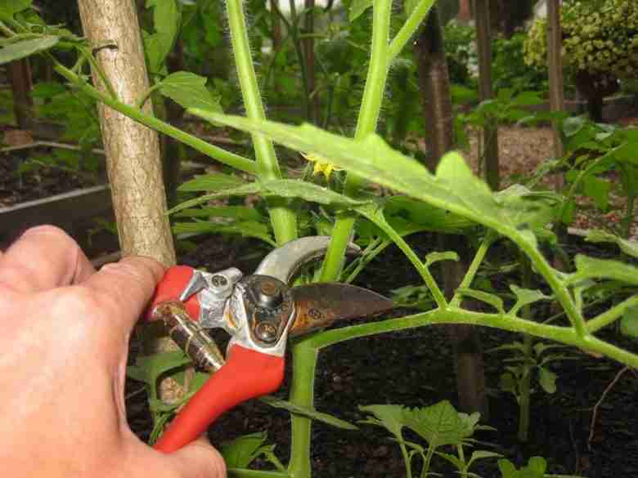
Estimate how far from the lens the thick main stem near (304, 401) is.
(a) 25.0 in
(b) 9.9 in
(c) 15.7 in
a
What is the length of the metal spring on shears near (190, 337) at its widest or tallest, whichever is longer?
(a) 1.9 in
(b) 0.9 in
a
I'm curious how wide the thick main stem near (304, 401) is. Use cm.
1.2 cm
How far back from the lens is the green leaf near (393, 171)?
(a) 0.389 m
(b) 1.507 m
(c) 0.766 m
a
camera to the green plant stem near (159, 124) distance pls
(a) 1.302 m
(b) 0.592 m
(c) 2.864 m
b
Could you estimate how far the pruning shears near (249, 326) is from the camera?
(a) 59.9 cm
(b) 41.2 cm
a
